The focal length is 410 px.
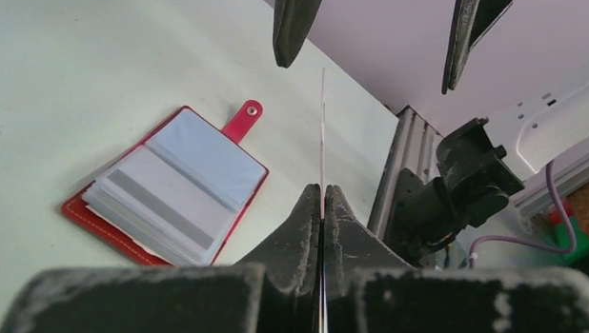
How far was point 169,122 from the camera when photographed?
0.367 meters

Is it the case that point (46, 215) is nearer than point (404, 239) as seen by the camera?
Yes

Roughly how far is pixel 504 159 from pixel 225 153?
10.55 inches

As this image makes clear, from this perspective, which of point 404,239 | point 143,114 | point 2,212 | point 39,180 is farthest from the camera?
point 404,239

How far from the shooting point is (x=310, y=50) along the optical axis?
2.138 feet

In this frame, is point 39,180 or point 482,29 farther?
point 39,180

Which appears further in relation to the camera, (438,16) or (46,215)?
(438,16)

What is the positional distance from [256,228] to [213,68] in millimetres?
206

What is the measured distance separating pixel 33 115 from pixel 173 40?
19.3cm

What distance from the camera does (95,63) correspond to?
0.373 m

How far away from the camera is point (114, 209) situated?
284 mm

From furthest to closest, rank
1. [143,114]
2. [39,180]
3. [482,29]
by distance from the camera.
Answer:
[143,114]
[39,180]
[482,29]

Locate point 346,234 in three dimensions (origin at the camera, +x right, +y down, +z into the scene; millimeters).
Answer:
(12, 16, 96)

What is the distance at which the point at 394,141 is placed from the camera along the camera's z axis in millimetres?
642

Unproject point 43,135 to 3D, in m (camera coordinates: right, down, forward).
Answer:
(-0.178, -0.023, 0.304)

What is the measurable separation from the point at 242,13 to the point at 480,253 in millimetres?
487

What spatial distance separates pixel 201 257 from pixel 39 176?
0.391ft

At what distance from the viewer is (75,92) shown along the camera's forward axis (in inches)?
13.46

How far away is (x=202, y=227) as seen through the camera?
312 millimetres

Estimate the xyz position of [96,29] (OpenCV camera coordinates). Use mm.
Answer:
(-189, -133, 402)

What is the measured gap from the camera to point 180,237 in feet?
0.968

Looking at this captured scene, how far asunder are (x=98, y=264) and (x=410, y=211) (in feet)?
1.077

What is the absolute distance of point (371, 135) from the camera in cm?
59.6
